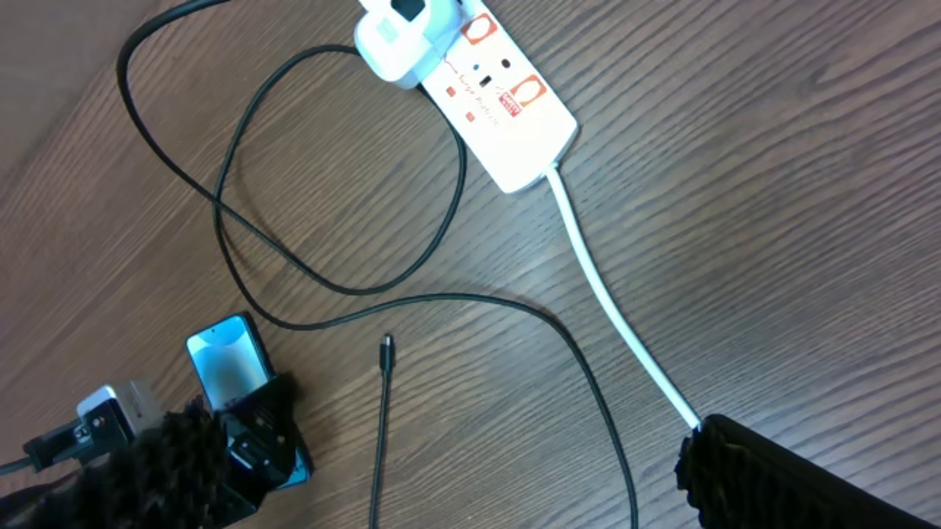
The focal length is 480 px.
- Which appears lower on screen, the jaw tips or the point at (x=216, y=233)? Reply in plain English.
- In the shot, the jaw tips appear lower than the point at (x=216, y=233).
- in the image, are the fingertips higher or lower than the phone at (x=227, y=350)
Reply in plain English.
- The fingertips are lower in the image.
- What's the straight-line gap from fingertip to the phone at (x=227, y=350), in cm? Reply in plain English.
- The fingertips are 39.1 cm from the phone at (x=227, y=350).
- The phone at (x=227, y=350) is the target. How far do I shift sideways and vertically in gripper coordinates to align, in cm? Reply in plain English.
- The in-plane displacement from the gripper axis to the phone at (x=227, y=350) amounts to 21.3 cm to the left and 17.4 cm down.
